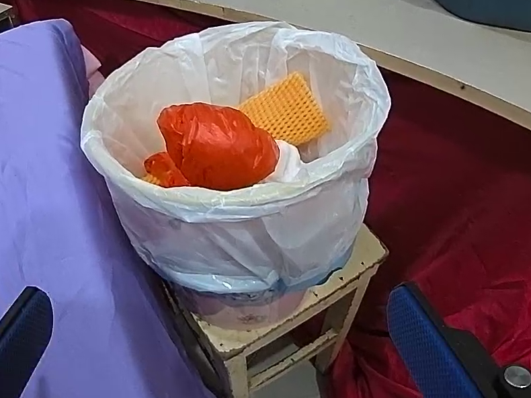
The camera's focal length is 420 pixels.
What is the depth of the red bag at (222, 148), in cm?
33.3
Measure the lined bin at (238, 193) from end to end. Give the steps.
True size ~ 24.7 cm
Opposite edges: (82, 124), (368, 191)
Size in pixels = sqrt((368 - 82)**2 + (191 - 124)**2) = 294 px
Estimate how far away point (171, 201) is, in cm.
27.1
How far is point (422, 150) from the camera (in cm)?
49.5
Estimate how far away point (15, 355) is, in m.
0.085
